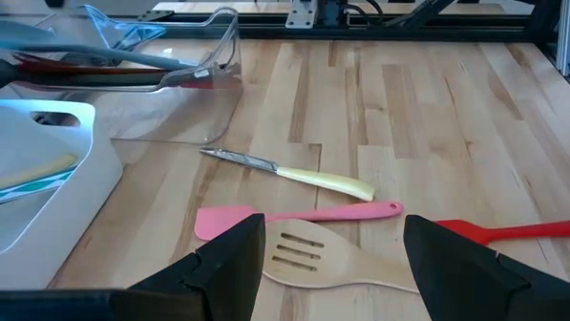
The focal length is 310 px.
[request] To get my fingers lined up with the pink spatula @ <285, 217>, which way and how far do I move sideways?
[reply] 3.3 centimeters to the left
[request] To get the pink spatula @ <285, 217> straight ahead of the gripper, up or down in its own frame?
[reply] down
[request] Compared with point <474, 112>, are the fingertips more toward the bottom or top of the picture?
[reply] bottom
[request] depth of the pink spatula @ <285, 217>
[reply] ~30.9 centimeters
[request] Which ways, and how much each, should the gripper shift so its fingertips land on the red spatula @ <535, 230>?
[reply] 20.4 centimeters to the right, 9.5 centimeters down and 15.7 centimeters forward
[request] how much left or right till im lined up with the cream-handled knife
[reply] 3.6 centimeters to the left
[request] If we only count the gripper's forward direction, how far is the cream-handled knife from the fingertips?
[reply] ~22.8 centimeters
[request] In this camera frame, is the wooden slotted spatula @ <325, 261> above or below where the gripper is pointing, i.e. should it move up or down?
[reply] down
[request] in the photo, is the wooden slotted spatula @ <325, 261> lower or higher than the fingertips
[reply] lower
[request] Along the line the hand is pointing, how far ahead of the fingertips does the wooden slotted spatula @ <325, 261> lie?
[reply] ~13.5 centimeters
